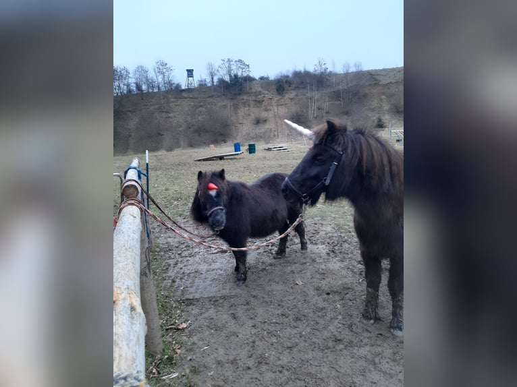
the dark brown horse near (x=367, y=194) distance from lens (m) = 1.99
